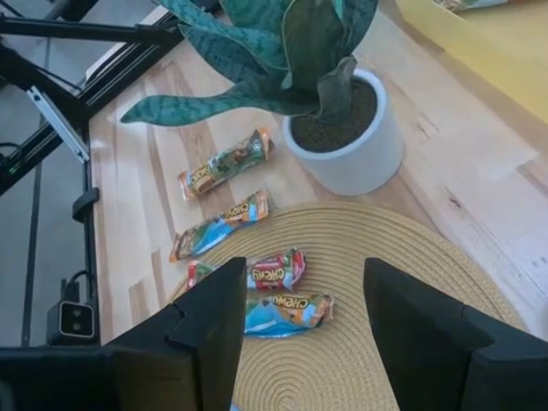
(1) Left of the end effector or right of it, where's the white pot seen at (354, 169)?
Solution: right
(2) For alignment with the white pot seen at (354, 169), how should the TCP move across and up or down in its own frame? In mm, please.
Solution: right by 61 millimetres, down by 25 millimetres
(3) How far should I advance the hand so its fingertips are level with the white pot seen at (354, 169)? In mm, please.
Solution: 215 millimetres
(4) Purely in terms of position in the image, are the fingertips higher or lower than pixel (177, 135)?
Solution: lower
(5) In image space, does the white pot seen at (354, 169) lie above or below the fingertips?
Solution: above
